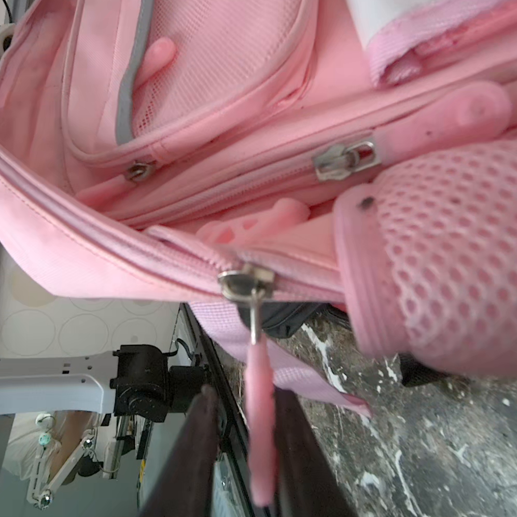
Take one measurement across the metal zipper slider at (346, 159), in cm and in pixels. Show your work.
True span ≈ 2.0 cm
Edges: (314, 170), (375, 150)
Span in the image = √((375 - 314)² + (170 - 150)²) = 64 px
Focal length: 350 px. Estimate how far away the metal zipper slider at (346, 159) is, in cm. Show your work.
Distance = focal length × true span / span in the image = 350 × 2.0 / 64 = 10.9 cm
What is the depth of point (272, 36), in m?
0.146
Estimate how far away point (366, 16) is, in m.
0.121
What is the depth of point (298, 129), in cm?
12.9
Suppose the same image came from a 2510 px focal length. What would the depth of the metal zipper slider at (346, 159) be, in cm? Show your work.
Distance = focal length × true span / span in the image = 2510 × 2.0 / 64 = 78.4 cm
